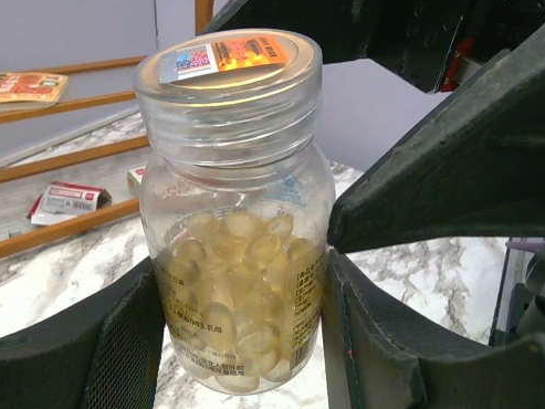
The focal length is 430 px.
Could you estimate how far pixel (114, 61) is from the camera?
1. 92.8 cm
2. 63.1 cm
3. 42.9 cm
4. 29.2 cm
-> 2. 63.1 cm
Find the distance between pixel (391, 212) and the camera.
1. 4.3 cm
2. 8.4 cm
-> 2. 8.4 cm
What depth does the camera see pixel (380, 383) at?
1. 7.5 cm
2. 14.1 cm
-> 1. 7.5 cm
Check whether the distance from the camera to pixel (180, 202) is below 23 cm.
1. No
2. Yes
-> 2. Yes
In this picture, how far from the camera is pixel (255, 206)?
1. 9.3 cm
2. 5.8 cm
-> 1. 9.3 cm
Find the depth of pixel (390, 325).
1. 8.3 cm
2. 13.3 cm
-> 1. 8.3 cm
